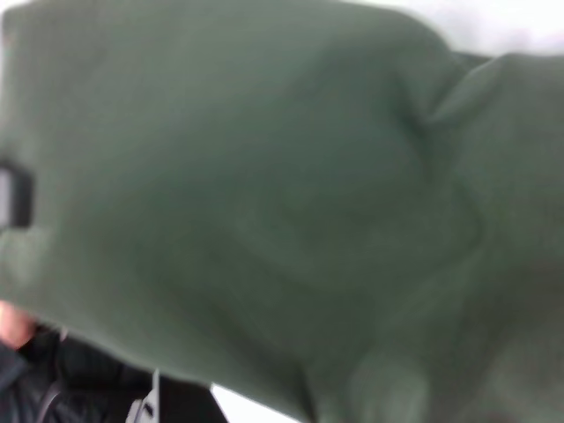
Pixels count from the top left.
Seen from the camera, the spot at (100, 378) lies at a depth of 1.7 metres.
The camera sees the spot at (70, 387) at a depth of 1.6 metres.
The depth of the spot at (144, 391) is 1.8 metres.
